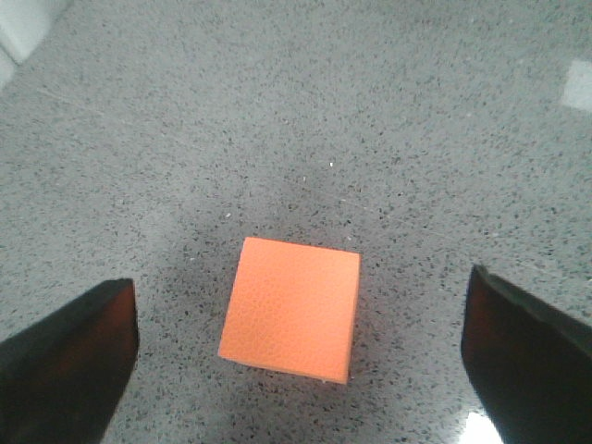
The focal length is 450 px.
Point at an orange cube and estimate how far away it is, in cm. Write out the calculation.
Position in the image: (290, 314)
Edge pixels: (281, 371), (305, 246)
Span in the image = sqrt((305 - 281)^2 + (371 - 246)^2) = 127 px
True span ≈ 6.0 cm
Distance = focal length * true span / span in the image = 450 * 6.0 / 127 = 21.3 cm
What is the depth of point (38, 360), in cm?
6.9
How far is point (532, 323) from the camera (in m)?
0.082
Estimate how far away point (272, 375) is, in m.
0.265
